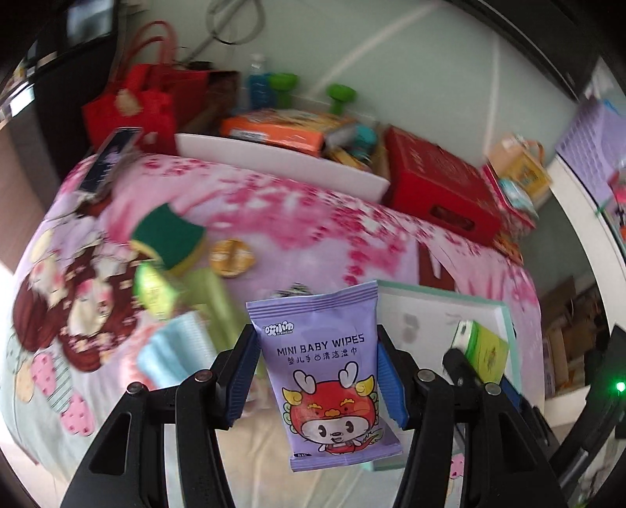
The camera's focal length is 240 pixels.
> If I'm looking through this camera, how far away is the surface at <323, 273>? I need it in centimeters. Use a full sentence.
The depth of the surface at <323, 273> is 31.6 centimeters.
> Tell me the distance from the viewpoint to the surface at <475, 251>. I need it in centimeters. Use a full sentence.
The camera is separated from the surface at <475, 251> by 42.5 centimeters.
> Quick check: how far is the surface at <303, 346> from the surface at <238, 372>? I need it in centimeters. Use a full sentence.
distance from the surface at <303, 346> to the surface at <238, 372> is roughly 3.3 centimeters
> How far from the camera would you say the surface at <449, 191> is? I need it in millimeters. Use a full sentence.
The z-distance from the camera to the surface at <449, 191> is 448 millimeters.
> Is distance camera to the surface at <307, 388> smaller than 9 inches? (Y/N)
Y.
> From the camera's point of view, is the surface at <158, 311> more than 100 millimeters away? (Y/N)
Y.
